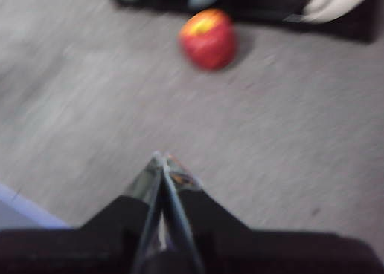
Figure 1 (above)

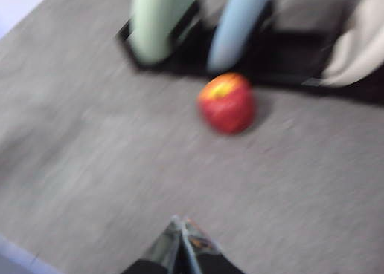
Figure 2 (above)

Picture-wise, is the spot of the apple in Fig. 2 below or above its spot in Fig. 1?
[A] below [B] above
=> A
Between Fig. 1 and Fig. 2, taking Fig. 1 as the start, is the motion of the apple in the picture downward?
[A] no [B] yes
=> B
